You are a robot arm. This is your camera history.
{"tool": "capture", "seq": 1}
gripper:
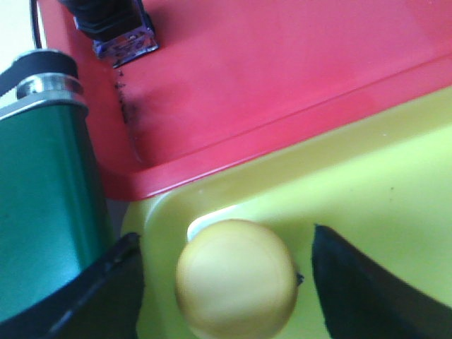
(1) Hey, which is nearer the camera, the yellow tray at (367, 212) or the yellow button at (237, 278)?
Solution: Should be the yellow button.
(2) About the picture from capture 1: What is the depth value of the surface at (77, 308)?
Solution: The depth is 72 mm.
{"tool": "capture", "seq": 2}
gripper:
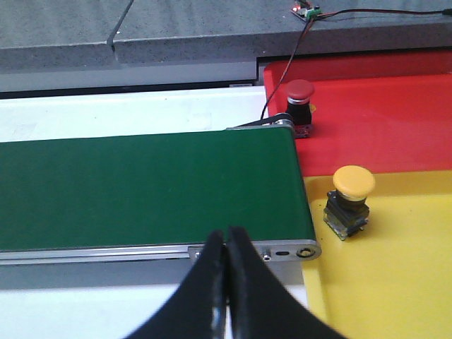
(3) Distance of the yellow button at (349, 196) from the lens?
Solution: The depth is 323 mm.
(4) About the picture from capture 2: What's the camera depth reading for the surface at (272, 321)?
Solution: It's about 64 mm away.
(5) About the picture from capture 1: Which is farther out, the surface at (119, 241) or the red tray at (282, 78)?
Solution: the red tray at (282, 78)
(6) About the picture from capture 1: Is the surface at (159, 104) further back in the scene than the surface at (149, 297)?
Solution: Yes
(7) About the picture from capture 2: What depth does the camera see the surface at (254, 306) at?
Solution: Estimated at 70 mm.
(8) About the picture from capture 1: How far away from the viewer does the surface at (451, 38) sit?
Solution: Roughly 195 mm from the viewpoint.
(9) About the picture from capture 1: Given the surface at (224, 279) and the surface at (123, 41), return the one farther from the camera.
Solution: The surface at (123, 41) is deeper.
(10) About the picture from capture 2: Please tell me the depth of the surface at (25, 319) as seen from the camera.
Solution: Looks like 339 mm.
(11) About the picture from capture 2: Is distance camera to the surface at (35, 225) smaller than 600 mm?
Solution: Yes
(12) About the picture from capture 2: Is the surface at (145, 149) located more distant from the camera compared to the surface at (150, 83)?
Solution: No
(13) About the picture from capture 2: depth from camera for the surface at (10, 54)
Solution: Maybe 544 mm.
